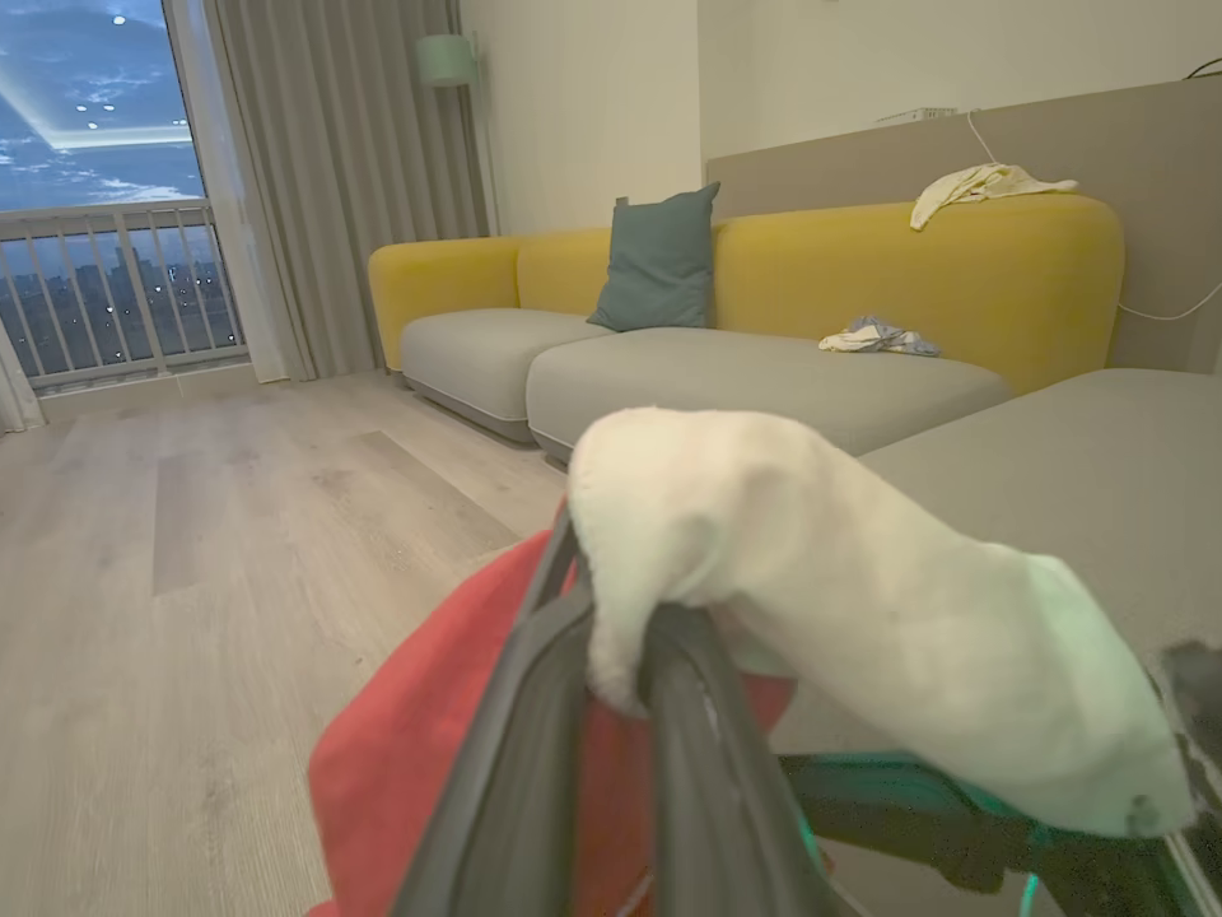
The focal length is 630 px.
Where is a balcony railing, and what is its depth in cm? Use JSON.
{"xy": [106, 278], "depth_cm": 309.1}
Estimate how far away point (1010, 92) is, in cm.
168.9
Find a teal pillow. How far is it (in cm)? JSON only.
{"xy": [661, 263], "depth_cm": 200.9}
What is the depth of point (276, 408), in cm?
290.3
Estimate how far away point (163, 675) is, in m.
1.034
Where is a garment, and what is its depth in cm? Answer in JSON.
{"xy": [994, 180], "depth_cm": 139.0}
